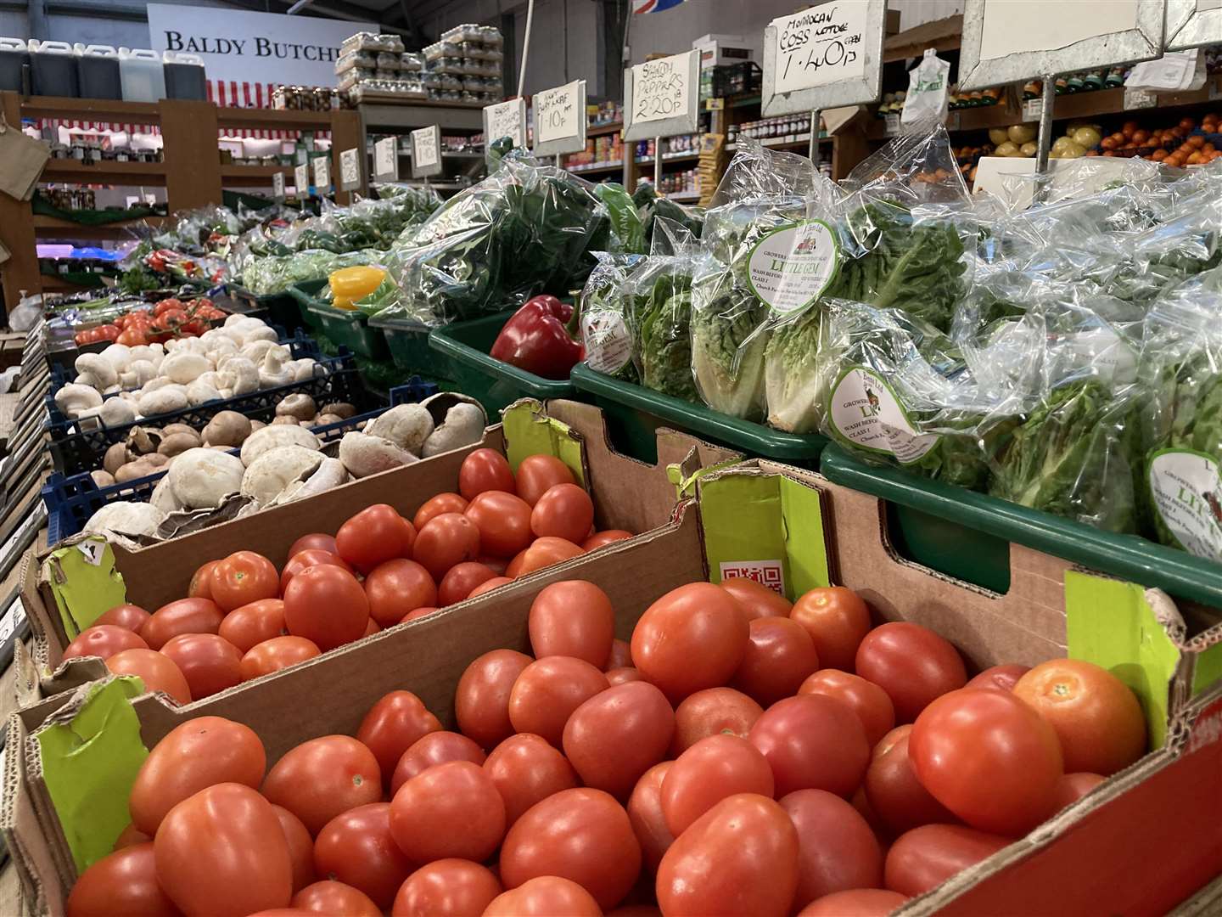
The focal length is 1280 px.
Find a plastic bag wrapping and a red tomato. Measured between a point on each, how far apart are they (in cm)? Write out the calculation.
Plastic bag wrapping: pixel (733, 272), depth ~ 76.9 cm
Red tomato: pixel (986, 759), depth ~ 48.8 cm
Difference in the image plane ~ 23.6 cm
Depth difference = 76.9 - 48.8 = 28.1 cm
Distance = sqrt(difference in the image plane**2 + depth difference**2) = sqrt(23.6**2 + 28.1**2) = 36.7 cm
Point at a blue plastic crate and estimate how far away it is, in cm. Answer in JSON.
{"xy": [93, 497], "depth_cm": 95.0}
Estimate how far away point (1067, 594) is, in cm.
55.7
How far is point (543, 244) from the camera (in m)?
1.19
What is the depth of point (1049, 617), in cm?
57.3
